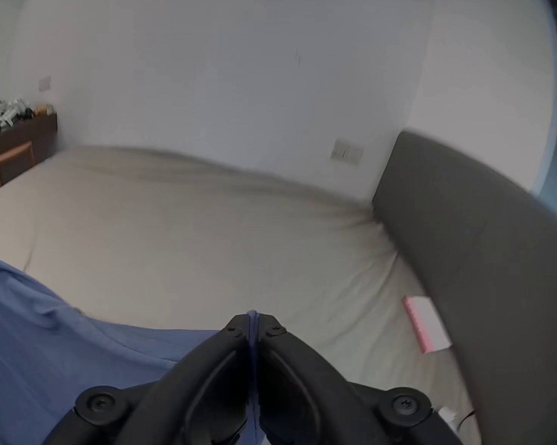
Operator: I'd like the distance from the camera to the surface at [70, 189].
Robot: 59.4 centimetres
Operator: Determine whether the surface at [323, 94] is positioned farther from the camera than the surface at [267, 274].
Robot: yes
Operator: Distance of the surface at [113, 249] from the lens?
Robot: 46.3 centimetres
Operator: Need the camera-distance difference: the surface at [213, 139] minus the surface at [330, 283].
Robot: 47.2 centimetres
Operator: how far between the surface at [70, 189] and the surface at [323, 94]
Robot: 126.4 centimetres
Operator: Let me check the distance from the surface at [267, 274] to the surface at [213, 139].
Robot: 84.6 centimetres
